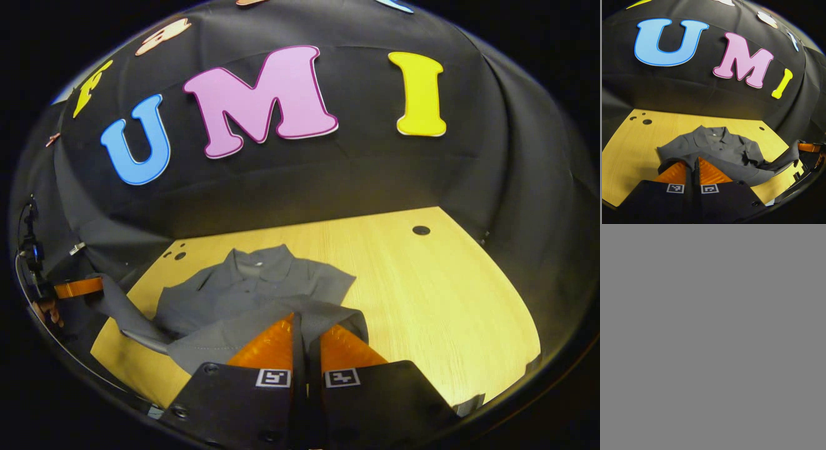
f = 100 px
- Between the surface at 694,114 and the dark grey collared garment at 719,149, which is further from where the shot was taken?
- The surface at 694,114.
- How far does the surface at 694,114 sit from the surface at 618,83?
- Approximately 515 mm.
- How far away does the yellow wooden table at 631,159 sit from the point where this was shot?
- Approximately 227 mm.
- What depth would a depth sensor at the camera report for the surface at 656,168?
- Approximately 247 mm.
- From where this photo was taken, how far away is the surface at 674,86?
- Approximately 454 mm.
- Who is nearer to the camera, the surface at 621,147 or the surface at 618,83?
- The surface at 621,147.
